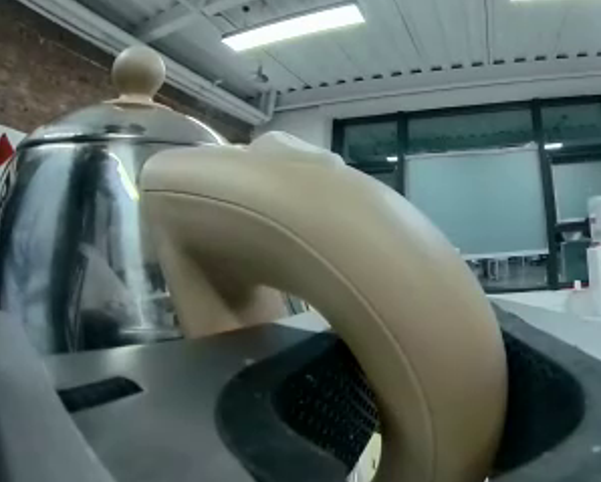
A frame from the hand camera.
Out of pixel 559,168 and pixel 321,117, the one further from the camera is pixel 321,117.
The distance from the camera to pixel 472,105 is 2.93m.
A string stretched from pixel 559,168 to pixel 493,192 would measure 0.82m.
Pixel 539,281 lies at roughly 2.60m from the camera.
